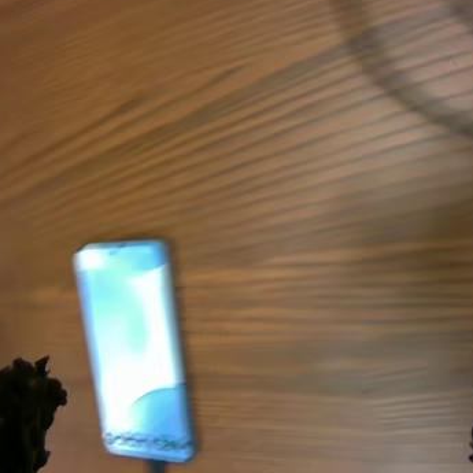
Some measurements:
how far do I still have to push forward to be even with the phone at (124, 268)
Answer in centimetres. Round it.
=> 19 cm
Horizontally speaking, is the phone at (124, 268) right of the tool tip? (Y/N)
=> N
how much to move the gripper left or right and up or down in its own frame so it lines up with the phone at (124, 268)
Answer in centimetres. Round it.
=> left 10 cm, down 8 cm
